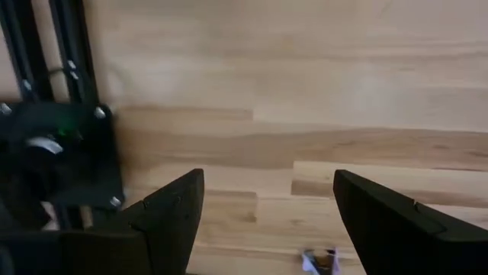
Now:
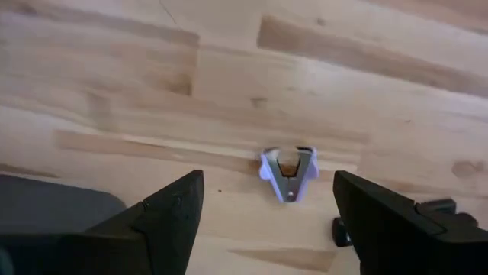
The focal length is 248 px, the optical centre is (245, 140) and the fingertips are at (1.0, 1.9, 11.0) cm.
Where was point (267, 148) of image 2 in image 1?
[306, 249]
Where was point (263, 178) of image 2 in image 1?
[306, 270]
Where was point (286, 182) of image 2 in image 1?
[323, 270]
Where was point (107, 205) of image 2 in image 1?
out of view
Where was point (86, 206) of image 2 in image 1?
out of view
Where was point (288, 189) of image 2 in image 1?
[324, 274]
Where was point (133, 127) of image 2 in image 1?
[224, 241]
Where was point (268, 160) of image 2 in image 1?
[307, 257]
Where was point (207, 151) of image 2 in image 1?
[268, 251]
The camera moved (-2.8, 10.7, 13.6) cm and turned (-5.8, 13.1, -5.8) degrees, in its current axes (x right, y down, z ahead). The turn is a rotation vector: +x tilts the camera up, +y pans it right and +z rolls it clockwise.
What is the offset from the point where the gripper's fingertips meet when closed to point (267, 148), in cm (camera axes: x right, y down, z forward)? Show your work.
Match in image 1: (306, 249)
Lens distortion: small
With the camera's turn undone = (306, 249) rotated by (5.8, -13.1, 5.8) degrees = (238, 220)
Disparity in y = 220 − 148 = 72 px
Pixels from centre = 220 − 140 = 80 px
Depth = (focal length × move down − pixels from centre × move ahead) ÷ disparity = (248 × 10.7 − 80 × 13.6) ÷ 72 = (2653.6 − 1088) ÷ 72 = 1565.6 ÷ 72 = 21.7 cm
Right of the camera = (x − centre x) × depth ÷ focal length = (267 − 245) × 21.7 ÷ 248 = 1.9 cm
Down from the camera = (y − centre y) × depth ÷ focal length = (148 − 140) × 21.7 ÷ 248 = 0.7 cm
Offset = (right, down, depth) − fingertips = (1.9, 0.7, 21.7) − (1.0, 1.9, 11.0) = (0.9, -1.2, 10.7) cm
Is that point where the fingertips would close? no
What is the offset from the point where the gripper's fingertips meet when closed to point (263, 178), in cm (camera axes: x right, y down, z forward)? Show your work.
Match in image 1: (306, 270)
Lens distortion: small
With the camera's turn undone = (306, 270) rotated by (5.8, -13.1, 5.8) degrees = (236, 239)
Disparity in y = 239 − 178 = 61 px
Pixels from centre = 239 − 140 = 99 px
Depth = (focal length × move down − pixels from centre × move ahead) ÷ disparity = (248 × 10.7 − 99 × 13.6) ÷ 61 = (2653.6 − 1346.4) ÷ 61 = 1307.2 ÷ 61 = 21.4 cm
Right of the camera = (x − centre x) × depth ÷ focal length = (263 − 245) × 21.4 ÷ 248 = 1.6 cm
Down from the camera = (y − centre y) × depth ÷ focal length = (178 − 140) × 21.4 ÷ 248 = 3.3 cm
Offset = (right, down, depth) − fingertips = (1.6, 3.3, 21.4) − (1.0, 1.9, 11.0) = (0.6, 1.4, 10.4) cm
Is that point where the fingertips would close? no
